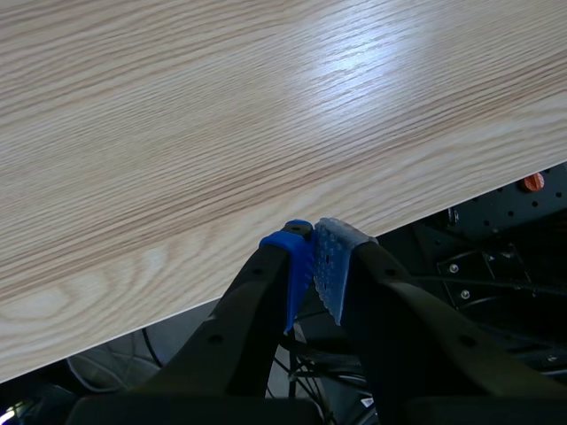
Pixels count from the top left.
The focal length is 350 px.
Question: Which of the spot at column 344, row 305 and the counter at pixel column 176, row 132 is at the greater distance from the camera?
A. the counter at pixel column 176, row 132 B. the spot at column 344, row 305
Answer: A

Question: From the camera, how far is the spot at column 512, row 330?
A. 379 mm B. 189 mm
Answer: A

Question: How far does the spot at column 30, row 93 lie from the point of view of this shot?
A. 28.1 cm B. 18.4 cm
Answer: B

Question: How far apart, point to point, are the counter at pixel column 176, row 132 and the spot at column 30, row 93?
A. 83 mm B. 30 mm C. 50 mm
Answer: A

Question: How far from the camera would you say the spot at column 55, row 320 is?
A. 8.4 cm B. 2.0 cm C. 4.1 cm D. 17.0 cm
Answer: D

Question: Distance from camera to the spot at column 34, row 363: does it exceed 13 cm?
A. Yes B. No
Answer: A

